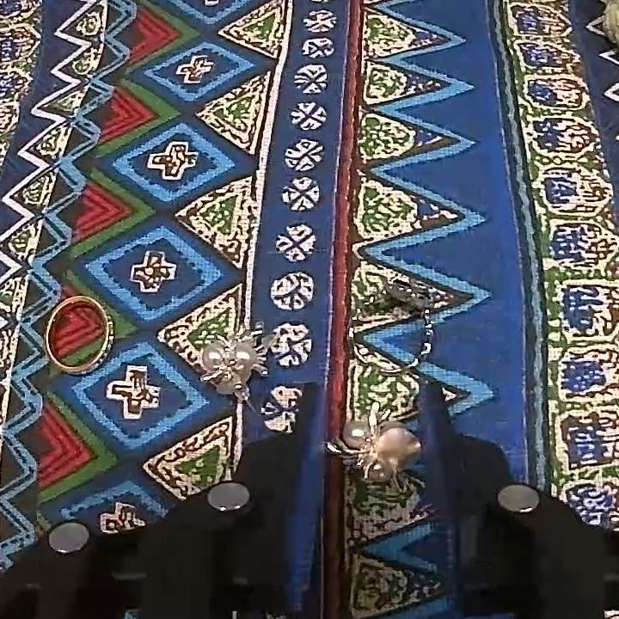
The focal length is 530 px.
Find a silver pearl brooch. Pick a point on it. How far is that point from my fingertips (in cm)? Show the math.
Where the fingertips would meet: at (371, 408), depth ≈ 12.9 cm
Silver pearl brooch: at (382, 448), depth ≈ 12.3 cm
Forward = object depth - fingertip depth = 12.3 - 12.9 = -0.6 cm
Right of the fingertips ≈ 0.3 cm
Down from the fingertips ≈ 0.8 cm
Total distance = sqrt(forward^2 + right^2 + down^2) = sqrt((-0.6)^2 + 0.3^2 + 0.8^2) = 1.0 cm
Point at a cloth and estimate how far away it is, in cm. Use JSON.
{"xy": [200, 13], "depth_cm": 17.5}
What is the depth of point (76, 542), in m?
0.064
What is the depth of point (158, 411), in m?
0.127
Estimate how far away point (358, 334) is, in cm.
13.5
